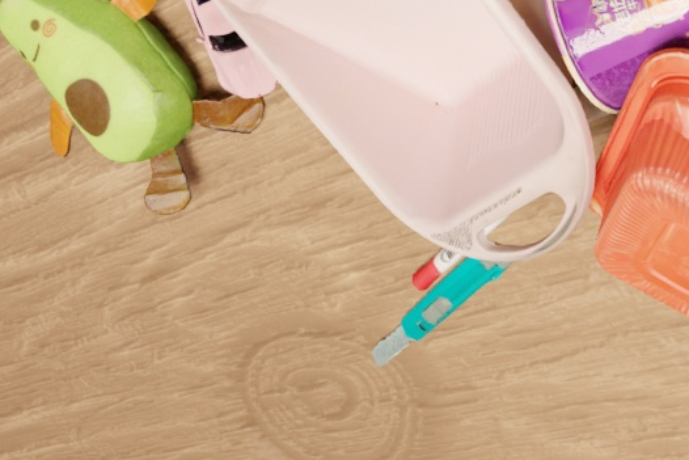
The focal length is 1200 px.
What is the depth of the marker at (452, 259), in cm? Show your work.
Edges: (416, 289), (505, 217)
Real span across the view ≈ 8.9 cm
Span in the image = √((505 - 416)² + (289 - 217)²) = 114 px
Depth = focal length · real span / span in the image = 1200 · 8.9 / 114 = 93.7 cm
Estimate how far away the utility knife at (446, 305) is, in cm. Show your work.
Edges: (374, 361), (497, 263)
Real span across the view ≈ 12.9 cm
Span in the image = √((497 - 374)² + (361 - 263)²) = 157 px
Depth = focal length · real span / span in the image = 1200 · 12.9 / 157 = 98.6 cm
